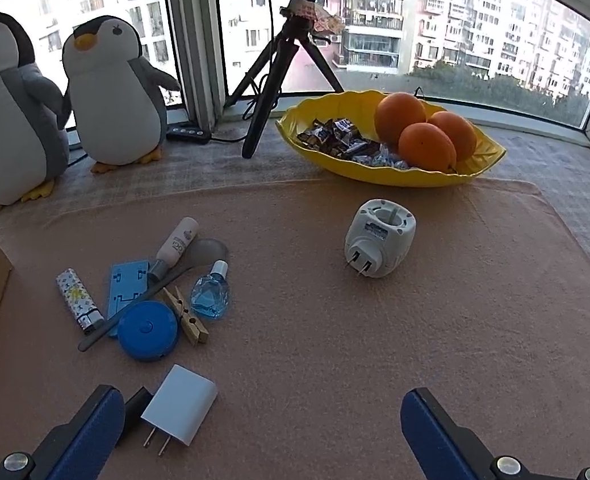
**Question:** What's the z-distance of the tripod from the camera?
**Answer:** 39.4 centimeters.

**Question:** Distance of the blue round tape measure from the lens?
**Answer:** 24.9 centimeters, roughly.

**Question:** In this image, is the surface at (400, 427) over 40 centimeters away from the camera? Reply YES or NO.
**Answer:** NO

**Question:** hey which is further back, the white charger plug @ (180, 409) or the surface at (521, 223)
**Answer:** The farther one is the surface at (521, 223).

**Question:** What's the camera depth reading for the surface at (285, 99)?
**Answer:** Roughly 54.2 centimeters from the viewpoint.

